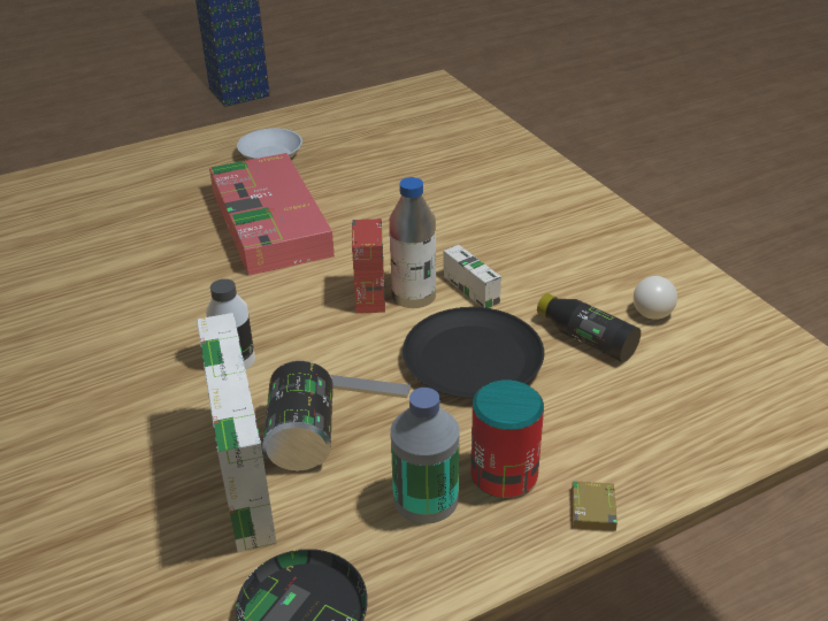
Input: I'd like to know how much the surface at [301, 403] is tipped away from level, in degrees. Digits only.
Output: 11
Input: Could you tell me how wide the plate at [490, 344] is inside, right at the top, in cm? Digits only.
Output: 17
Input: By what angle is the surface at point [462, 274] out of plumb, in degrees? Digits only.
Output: 1
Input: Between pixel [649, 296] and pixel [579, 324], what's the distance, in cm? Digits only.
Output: 11
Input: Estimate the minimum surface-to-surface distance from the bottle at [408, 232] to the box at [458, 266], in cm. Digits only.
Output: 3
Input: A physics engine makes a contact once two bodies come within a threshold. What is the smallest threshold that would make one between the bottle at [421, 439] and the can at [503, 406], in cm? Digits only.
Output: 2
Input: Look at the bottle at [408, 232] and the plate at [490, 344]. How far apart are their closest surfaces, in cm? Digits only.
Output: 4
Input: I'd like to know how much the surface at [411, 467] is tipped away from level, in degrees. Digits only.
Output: 90
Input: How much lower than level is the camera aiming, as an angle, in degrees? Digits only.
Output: 37
